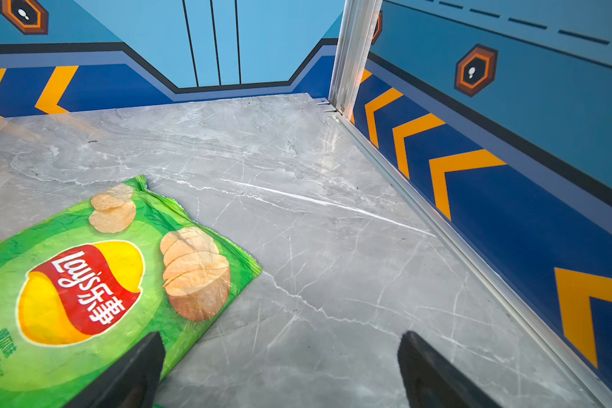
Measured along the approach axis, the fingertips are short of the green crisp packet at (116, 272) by 79 millimetres.
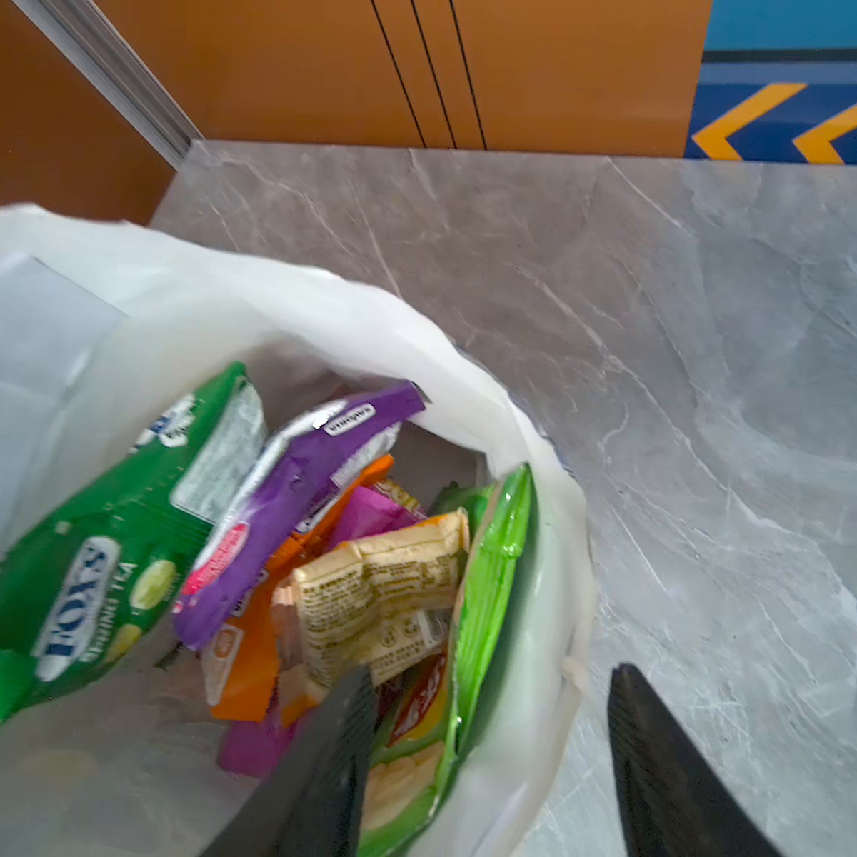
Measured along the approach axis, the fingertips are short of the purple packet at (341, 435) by 134 millimetres.
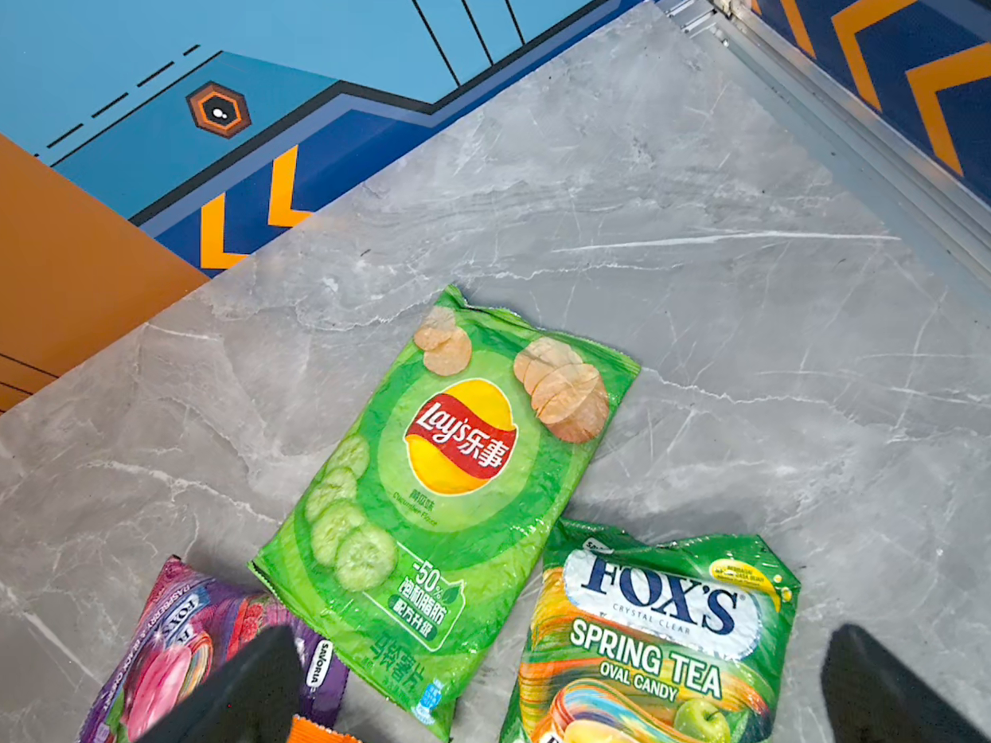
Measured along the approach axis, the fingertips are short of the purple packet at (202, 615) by 176 millimetres.
